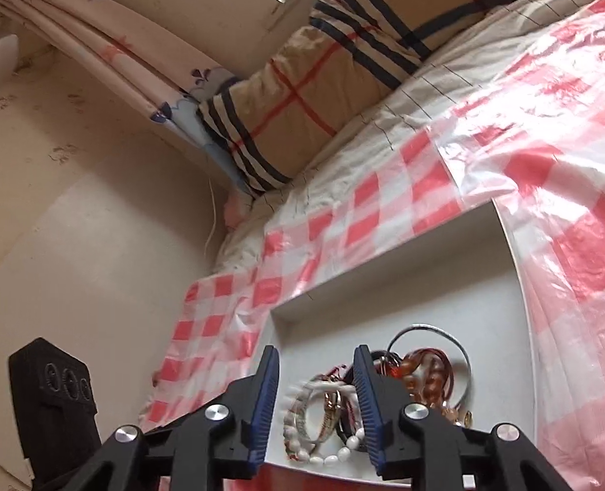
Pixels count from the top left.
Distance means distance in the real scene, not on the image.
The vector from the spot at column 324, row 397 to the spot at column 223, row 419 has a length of twenty centimetres.
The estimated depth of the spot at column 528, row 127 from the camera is twenty-four centimetres.
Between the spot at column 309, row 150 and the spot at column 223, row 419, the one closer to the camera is the spot at column 223, row 419.
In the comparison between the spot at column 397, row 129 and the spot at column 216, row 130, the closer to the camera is the spot at column 397, row 129.
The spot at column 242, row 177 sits ninety-eight centimetres from the camera.
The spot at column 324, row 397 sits twenty-five centimetres from the camera.
